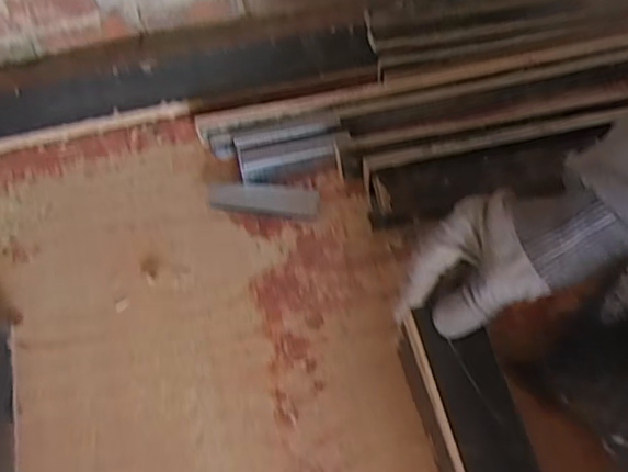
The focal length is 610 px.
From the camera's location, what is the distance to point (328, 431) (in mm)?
456

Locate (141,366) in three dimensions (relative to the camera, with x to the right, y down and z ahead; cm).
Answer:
(-13.7, 10.3, 48.6)

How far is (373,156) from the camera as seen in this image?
0.542 m

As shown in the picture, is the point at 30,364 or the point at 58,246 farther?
the point at 58,246

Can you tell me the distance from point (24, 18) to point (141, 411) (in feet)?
1.473

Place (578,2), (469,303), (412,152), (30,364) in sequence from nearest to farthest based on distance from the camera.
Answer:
(469,303)
(30,364)
(412,152)
(578,2)

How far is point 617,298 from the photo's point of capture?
17.68 inches

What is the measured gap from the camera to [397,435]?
1.484 ft

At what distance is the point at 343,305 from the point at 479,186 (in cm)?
15.9

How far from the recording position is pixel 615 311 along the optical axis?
0.448 meters

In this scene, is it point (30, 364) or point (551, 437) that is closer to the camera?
point (551, 437)

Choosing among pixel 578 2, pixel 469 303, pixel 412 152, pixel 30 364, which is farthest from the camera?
pixel 578 2

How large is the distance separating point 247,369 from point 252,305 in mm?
57

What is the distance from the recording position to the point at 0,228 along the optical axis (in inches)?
22.34

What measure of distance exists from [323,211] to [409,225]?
0.260 feet

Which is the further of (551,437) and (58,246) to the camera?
(58,246)

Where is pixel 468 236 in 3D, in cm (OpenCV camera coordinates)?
(10.4, 0.0, 41.2)

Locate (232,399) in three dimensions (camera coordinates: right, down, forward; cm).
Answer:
(-6.2, 12.5, 47.0)

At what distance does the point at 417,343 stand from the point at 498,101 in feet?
0.935

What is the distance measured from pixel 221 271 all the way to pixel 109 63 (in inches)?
11.25

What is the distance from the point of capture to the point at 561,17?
2.073 ft

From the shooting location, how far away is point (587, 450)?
434 mm

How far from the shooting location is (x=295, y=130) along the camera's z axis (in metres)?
0.577
